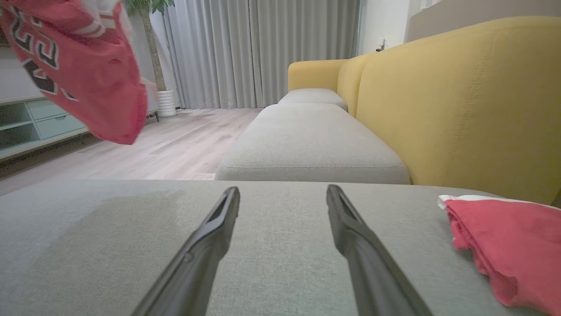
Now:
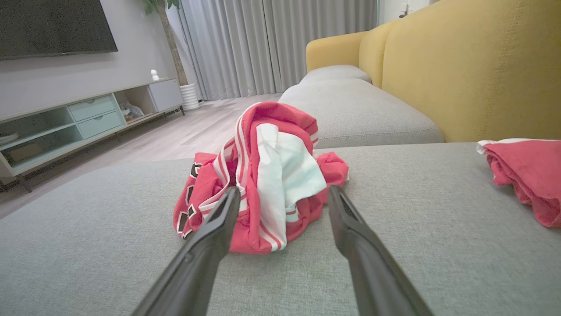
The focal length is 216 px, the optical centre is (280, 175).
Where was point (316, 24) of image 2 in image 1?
[300, 44]
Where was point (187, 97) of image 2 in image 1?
[163, 103]
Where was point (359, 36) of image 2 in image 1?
[338, 63]
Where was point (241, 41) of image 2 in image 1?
[225, 53]
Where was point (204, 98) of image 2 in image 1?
[182, 105]
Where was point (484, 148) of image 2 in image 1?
[445, 204]
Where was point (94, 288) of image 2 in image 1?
out of view
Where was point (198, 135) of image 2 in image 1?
[170, 144]
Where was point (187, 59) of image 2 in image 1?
[168, 64]
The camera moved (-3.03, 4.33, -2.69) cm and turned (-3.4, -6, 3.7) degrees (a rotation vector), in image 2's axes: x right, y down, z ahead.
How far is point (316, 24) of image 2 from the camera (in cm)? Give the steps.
Match in image 1: (300, 44)
Lens distortion: small
Without the rotation = (300, 44) rotated by (3.4, 6, -3.7) degrees = (315, 22)
Parallax in y = 22 − 24 = -2 px, too small to triangulate
Estimated depth ≈ 313.0 cm
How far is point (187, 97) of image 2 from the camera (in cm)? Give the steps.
Match in image 1: (163, 103)
Lens distortion: small
Without the rotation = (163, 103) rotated by (3.4, 6, -3.7) degrees = (184, 99)
Parallax in x = 184 − 187 = -3 px, too small to triangulate
Estimated depth ≈ 320.9 cm
